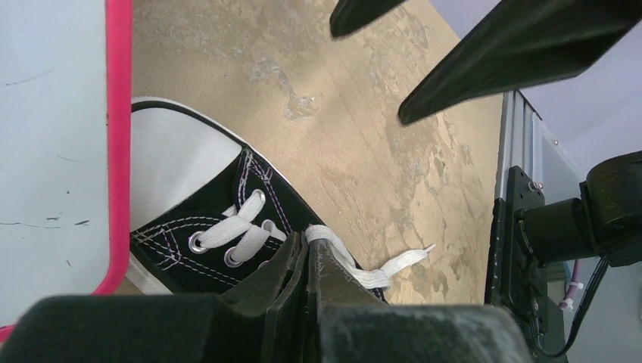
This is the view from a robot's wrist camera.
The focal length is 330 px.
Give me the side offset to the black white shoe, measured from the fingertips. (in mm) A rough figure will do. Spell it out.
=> Left: forty-two millimetres.
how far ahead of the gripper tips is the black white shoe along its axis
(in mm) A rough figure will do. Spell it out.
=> Thirteen millimetres.
